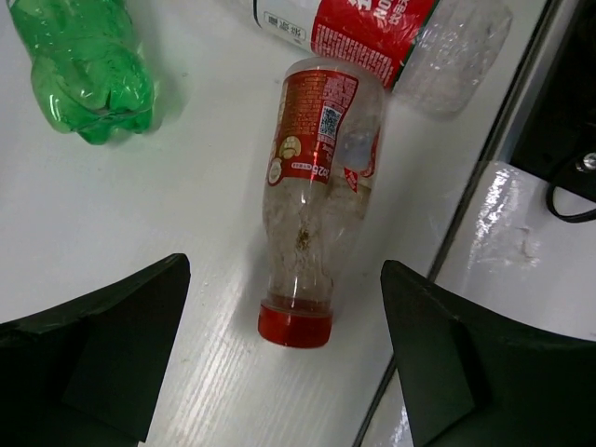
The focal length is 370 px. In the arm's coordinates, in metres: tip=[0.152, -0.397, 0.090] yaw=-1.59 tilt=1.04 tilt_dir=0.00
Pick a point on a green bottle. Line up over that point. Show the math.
Green bottle: pixel (91, 83)
Where the gripper would land: (289, 271)
Gap right in the picture ~ -0.105 m
Gap up in the picture ~ 0.099 m
Picture right, in the arm's axes = (cos(yaw), sin(yaw)) = (cos(-1.59), sin(-1.59)) = (-0.019, -1.000)
Picture up, in the arm's axes = (-sin(yaw), cos(yaw)) = (1.000, -0.019)
Move = gap right * picture right + gap up * picture up = -0.105 * (-0.019, -1.000) + 0.099 * (1.000, -0.019) = (0.101, 0.103) m
New position = tip + move = (0.152, -0.397) + (0.101, 0.103) = (0.253, -0.294) m
Length of the move = sqrt(0.101**2 + 0.103**2) = 0.144 m
Lined up already (within 0.02 m)? 0.144 >= 0.02, so no
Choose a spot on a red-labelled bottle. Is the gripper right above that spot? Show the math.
Red-labelled bottle: pixel (323, 157)
Where the gripper would land: (289, 271)
Gap right in the picture ~ 0.018 m
Gap up in the picture ~ 0.055 m
Picture right, in the arm's axes = (cos(yaw), sin(yaw)) = (cos(-1.59), sin(-1.59)) = (-0.019, -1.000)
Picture up, in the arm's axes = (-sin(yaw), cos(yaw)) = (1.000, -0.019)
Move = gap right * picture right + gap up * picture up = 0.018 * (-0.019, -1.000) + 0.055 * (1.000, -0.019) = (0.055, -0.019) m
New position = tip + move = (0.152, -0.397) + (0.055, -0.019) = (0.207, -0.416) m
Length of the move = sqrt(0.055**2 + (-0.019)**2) = 0.058 m
Lined up (within 0.02 m)? 0.058 >= 0.02, so no
